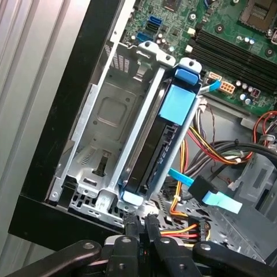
> depth of the spot at pixel (124, 174)
Tell me briefly.
The depth at the spot at pixel (124, 174) is 0.197 metres.
> What's the camera's distance to the spot at pixel (182, 28)? Answer in a sentence.
The distance between the camera and the spot at pixel (182, 28) comes out to 0.307 metres.
> What depth would a depth sensor at the camera report for the grey metal drive cage at pixel (110, 110)? Answer in a sentence.
The grey metal drive cage at pixel (110, 110) appears at a camera distance of 0.332 metres.
> Tell me the distance between the camera and the spot at pixel (178, 26). Answer in a sentence.
Measured from the camera, the spot at pixel (178, 26) is 0.306 metres away.
> Quick sanity check: the spot at pixel (52, 63) more than 0.21 metres out from the camera?
Yes
